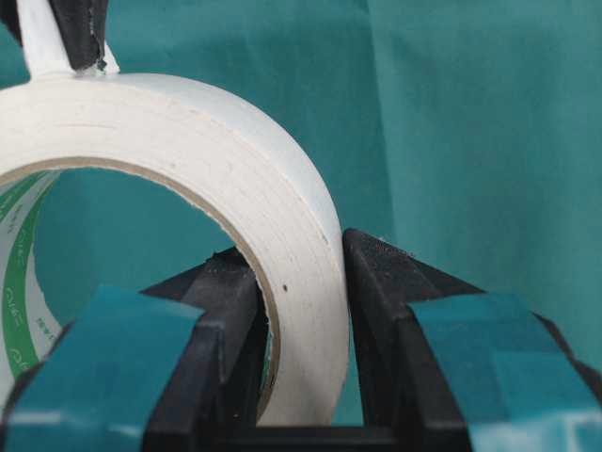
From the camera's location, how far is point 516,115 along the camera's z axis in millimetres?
347

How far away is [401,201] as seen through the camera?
0.35 metres

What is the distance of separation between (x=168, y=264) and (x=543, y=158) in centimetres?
22.9

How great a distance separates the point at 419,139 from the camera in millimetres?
349

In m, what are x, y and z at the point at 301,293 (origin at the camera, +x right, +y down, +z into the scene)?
(0.002, 0.014, 0.120)

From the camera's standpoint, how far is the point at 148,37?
346mm

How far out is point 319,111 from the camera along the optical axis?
35.3 centimetres

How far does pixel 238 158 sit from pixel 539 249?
288mm

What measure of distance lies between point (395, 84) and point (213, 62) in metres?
0.11

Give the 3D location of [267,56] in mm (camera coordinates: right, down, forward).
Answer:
(-13, -97, 350)

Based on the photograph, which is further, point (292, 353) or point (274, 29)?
point (274, 29)

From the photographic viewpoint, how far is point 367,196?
0.35 m

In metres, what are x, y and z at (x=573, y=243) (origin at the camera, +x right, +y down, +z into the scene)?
(0.167, 0.013, 0.350)

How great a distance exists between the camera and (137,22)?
34.5cm

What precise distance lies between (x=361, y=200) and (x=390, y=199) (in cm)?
1.7

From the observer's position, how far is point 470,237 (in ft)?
1.15

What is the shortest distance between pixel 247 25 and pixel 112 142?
0.26 m

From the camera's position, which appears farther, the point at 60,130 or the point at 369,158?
the point at 369,158

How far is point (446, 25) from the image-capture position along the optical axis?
34.1cm

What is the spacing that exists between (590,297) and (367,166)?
15.3 cm

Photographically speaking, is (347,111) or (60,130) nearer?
(60,130)
